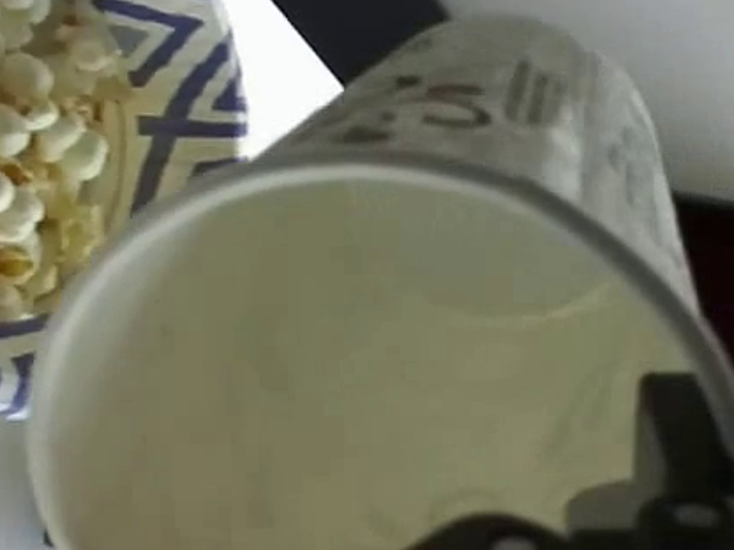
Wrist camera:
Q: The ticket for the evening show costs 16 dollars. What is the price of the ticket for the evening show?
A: 16 dollars
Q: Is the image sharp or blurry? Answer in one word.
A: Blurry
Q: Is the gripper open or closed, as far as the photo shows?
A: It's unclear, because only dark parts at the lower right edge are in view.
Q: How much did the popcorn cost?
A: Can't tell from the photo.
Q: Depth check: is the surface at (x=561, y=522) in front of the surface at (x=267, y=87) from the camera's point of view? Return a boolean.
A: True
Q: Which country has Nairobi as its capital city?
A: Nairobi is the capital of Kenya.
